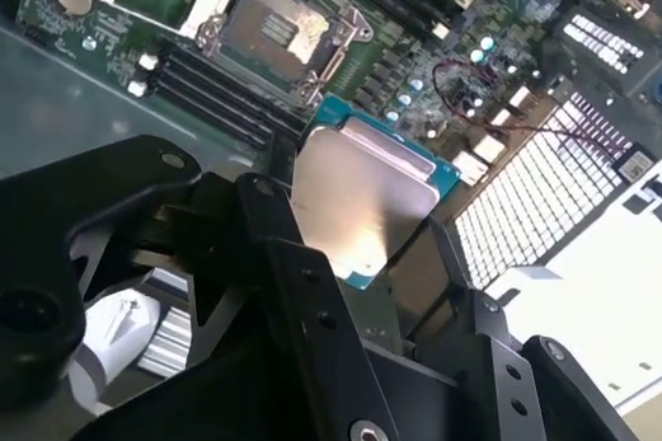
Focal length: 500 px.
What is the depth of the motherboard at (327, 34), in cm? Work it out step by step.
Real size: about 32.8 cm
Endpoints: (29, 34), (548, 34)
Size in pixels = 548 - 29 = 519 px
Depth = focal length * real size / size in pixels = 500 * 32.8 / 519 = 31.6 cm
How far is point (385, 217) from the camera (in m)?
0.146
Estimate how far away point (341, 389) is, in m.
0.067
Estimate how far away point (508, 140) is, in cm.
32.5
